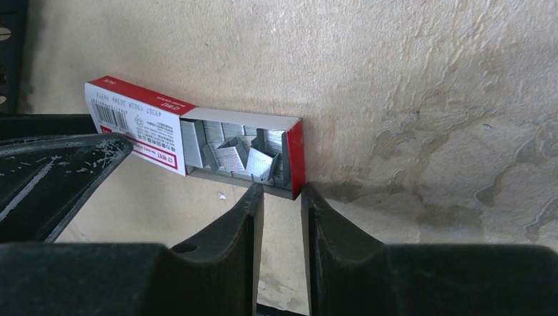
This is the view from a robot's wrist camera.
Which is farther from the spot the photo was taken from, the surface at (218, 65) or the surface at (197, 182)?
The surface at (197, 182).
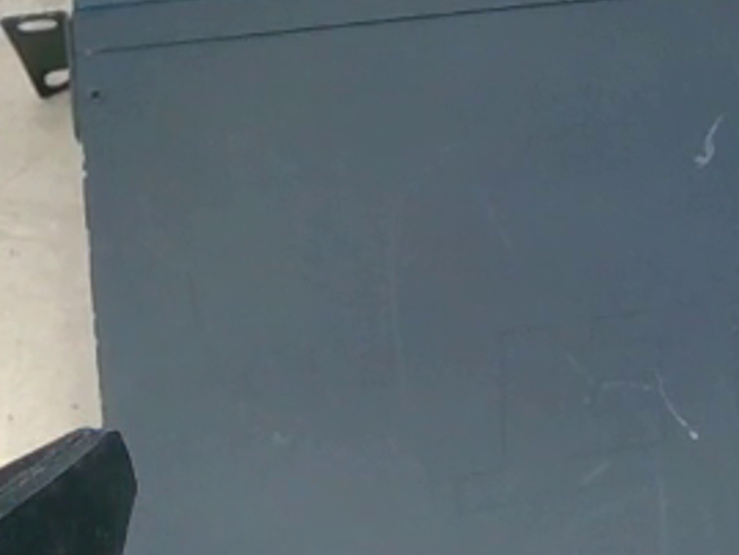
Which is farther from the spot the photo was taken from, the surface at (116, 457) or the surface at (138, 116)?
The surface at (138, 116).
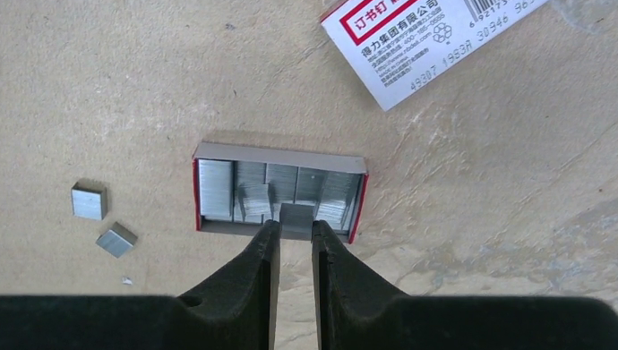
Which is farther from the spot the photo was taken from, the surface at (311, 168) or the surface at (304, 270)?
The surface at (304, 270).
